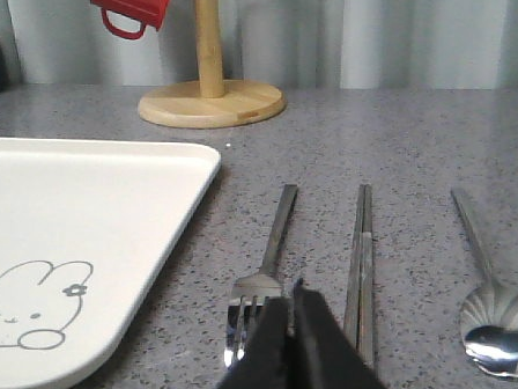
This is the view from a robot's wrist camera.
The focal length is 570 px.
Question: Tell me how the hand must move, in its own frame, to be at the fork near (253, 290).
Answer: Left: 18 mm, then down: 69 mm, then forward: 131 mm.

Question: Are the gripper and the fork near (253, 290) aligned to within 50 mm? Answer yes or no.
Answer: No.

